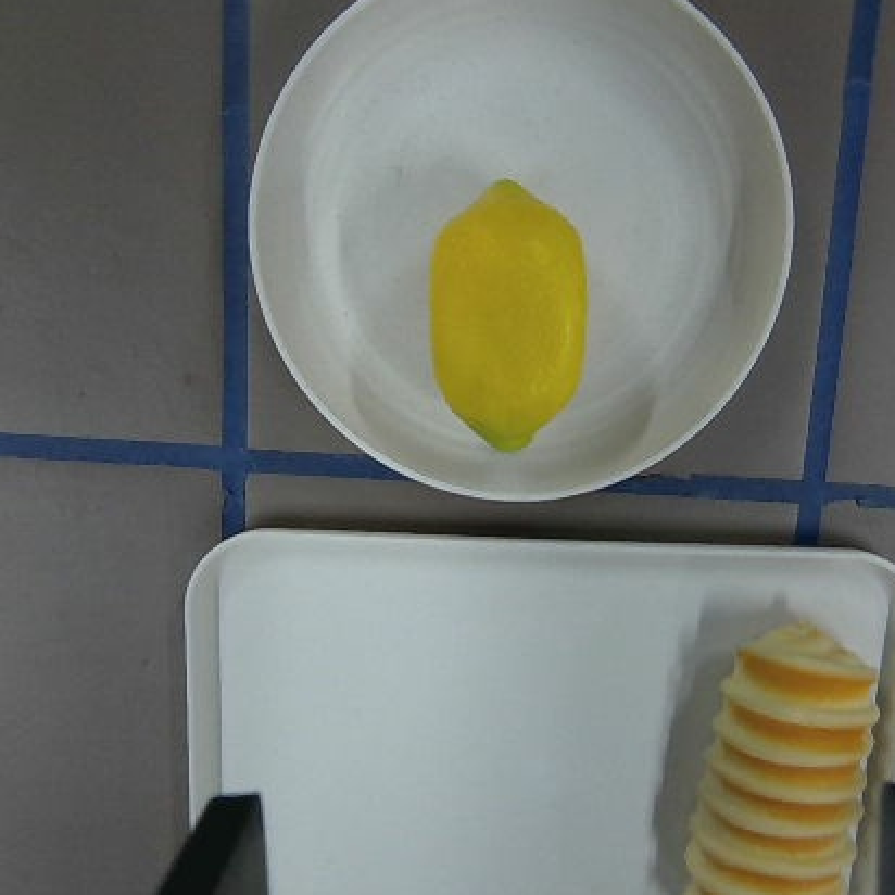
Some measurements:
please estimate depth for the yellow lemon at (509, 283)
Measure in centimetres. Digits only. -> 33.4
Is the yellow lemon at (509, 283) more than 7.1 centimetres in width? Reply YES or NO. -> NO
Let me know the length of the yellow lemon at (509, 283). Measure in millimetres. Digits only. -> 94
